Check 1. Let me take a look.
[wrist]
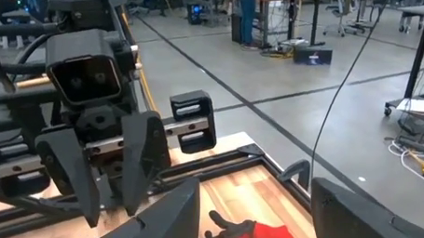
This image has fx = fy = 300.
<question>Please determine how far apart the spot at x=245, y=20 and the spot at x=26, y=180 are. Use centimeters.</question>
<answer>They're about 541 cm apart.</answer>
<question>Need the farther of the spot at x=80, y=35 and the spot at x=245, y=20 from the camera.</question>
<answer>I'd go with the spot at x=245, y=20.</answer>
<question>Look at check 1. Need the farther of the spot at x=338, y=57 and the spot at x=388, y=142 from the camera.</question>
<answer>The spot at x=338, y=57 is more distant.</answer>
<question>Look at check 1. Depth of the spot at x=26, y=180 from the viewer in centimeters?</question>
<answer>Its depth is about 26 cm.</answer>
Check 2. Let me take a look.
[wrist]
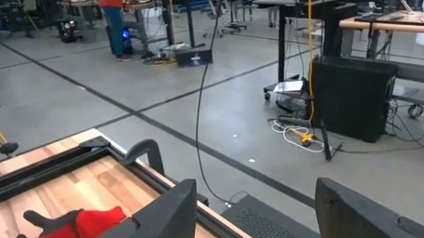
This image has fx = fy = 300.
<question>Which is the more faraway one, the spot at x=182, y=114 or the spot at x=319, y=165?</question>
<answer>It's the spot at x=182, y=114.</answer>
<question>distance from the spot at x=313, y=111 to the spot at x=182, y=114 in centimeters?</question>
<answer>Looks like 133 cm.</answer>
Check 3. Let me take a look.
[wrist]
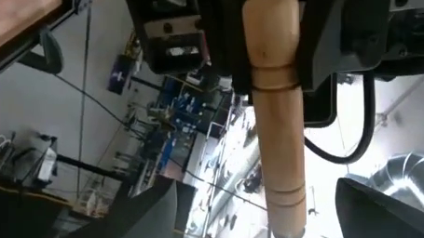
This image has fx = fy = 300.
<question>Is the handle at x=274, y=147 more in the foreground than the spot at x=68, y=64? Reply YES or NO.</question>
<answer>YES</answer>
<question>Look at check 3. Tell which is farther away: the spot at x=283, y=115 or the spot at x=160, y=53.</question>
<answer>The spot at x=160, y=53 is more distant.</answer>
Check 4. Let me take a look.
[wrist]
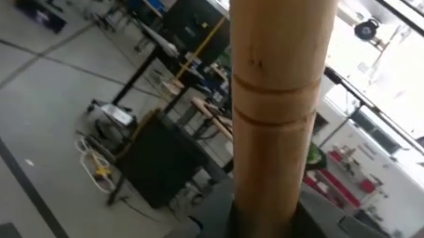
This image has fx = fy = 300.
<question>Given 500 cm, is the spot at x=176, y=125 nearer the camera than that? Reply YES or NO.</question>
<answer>YES</answer>
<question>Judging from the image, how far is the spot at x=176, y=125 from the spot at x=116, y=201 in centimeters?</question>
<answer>It comes to 78 cm.</answer>
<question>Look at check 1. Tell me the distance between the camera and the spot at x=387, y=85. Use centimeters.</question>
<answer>370 cm or so.</answer>
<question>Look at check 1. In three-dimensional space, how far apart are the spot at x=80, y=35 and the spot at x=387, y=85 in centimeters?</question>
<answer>Around 418 cm, point to point.</answer>
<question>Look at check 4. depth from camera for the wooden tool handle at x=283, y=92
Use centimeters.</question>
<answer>Looks like 6 cm.</answer>
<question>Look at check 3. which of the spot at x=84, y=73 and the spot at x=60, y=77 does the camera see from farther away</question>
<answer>the spot at x=84, y=73</answer>
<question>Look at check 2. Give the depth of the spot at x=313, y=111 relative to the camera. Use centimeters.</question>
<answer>About 254 cm from the camera.</answer>
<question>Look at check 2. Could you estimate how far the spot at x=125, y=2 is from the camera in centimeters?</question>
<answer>The spot at x=125, y=2 sits about 489 cm away.</answer>
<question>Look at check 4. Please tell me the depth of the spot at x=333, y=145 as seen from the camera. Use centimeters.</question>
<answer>I'd estimate 408 cm.</answer>
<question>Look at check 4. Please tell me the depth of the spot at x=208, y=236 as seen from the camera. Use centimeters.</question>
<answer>Roughly 6 cm from the viewpoint.</answer>
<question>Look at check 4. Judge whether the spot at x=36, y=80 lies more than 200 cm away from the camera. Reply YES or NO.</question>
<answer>YES</answer>
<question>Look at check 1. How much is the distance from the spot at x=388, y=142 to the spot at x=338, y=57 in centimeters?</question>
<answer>Roughly 265 cm in a straight line.</answer>
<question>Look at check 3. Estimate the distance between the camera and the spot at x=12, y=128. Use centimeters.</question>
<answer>238 cm.</answer>
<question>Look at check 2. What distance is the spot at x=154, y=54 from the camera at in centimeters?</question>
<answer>It's about 536 cm away.</answer>
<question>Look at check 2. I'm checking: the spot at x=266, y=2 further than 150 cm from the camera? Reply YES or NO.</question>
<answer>YES</answer>
